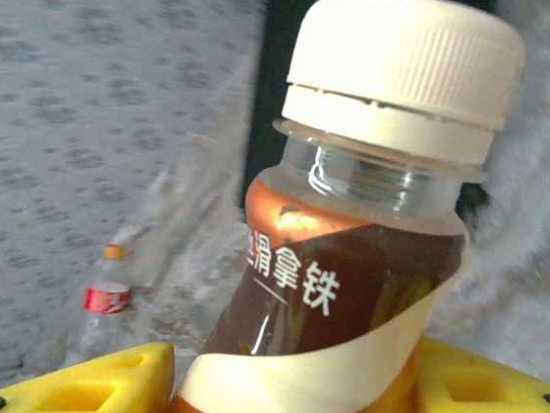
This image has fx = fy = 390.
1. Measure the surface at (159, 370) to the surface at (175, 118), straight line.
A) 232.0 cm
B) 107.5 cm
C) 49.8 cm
C)
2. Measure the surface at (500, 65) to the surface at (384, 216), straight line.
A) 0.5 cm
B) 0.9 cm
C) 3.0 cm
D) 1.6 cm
C)
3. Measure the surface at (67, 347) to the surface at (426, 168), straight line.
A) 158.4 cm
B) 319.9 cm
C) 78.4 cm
C)
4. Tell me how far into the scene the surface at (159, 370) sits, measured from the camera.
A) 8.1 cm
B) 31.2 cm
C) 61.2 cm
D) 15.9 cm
A)
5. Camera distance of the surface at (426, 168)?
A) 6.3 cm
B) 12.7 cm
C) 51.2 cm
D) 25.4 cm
A)
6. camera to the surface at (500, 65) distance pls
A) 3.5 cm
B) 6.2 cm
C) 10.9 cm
B)
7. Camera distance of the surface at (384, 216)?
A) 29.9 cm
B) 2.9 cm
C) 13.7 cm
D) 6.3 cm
D)
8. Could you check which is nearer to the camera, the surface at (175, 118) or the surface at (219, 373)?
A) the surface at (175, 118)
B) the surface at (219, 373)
B)
